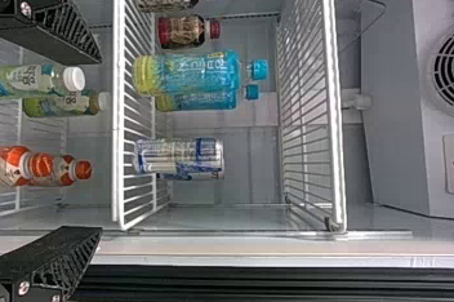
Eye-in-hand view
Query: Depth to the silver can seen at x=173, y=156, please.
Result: 414 mm from the camera.
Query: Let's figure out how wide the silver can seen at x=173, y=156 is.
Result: Just about 62 mm.
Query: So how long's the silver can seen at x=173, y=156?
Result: close to 137 mm
